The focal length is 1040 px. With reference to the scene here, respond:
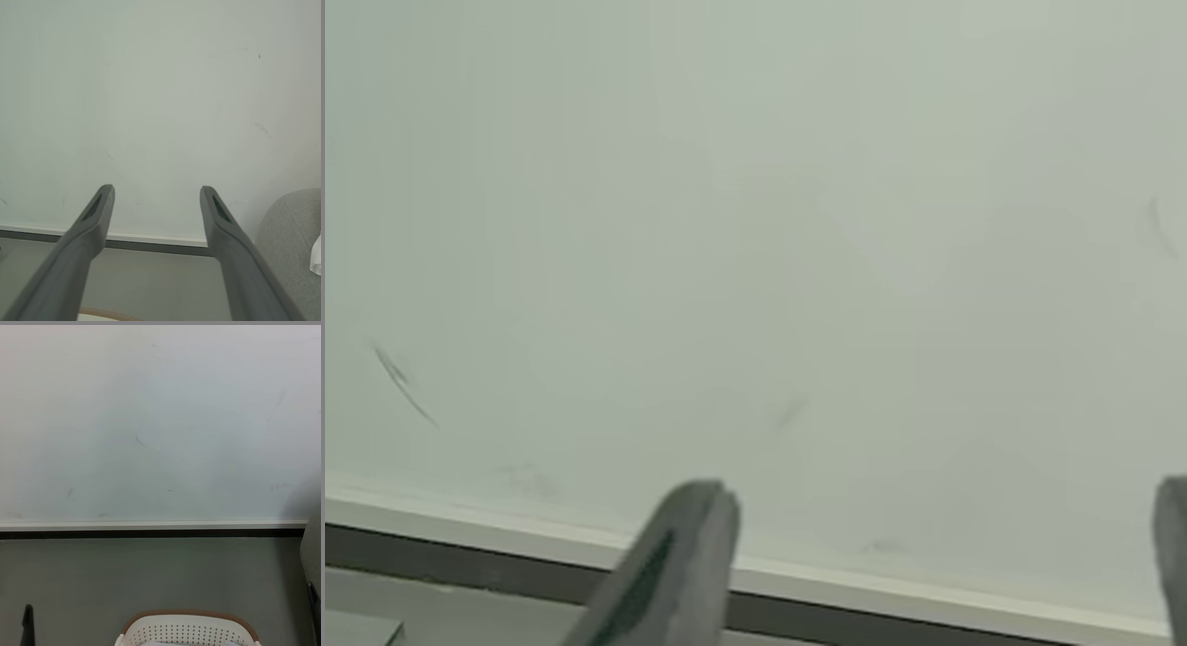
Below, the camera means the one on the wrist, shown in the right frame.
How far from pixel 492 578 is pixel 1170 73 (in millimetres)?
579

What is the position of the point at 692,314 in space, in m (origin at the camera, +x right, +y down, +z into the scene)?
(-0.038, -0.004, 0.671)

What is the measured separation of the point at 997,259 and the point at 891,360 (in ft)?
0.314

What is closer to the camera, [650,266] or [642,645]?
[642,645]

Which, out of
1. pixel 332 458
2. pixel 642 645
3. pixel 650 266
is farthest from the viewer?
pixel 332 458

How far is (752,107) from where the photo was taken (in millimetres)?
609

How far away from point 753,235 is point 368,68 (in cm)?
23.8

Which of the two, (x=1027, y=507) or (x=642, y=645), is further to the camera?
(x=1027, y=507)

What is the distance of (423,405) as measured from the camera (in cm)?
74.0

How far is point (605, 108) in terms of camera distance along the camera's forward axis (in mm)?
627

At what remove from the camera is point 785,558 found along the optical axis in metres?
0.742

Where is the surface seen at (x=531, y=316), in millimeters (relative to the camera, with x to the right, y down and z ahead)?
(-141, -2, 695)

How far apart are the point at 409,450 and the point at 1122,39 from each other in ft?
1.780

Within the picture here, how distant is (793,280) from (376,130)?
26.0 cm

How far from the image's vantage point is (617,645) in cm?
8.7

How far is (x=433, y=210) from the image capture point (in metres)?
0.675

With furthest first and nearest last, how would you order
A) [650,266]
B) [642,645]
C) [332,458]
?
1. [332,458]
2. [650,266]
3. [642,645]

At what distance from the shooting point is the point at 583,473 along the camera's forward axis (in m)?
0.740

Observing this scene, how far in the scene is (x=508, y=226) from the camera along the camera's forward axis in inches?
26.40

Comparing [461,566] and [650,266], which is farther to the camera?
[461,566]

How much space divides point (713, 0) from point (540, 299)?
22.0 cm

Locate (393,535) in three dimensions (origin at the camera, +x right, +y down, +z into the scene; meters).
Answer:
(-0.260, 0.155, 0.781)

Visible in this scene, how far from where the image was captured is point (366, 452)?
76.8 centimetres
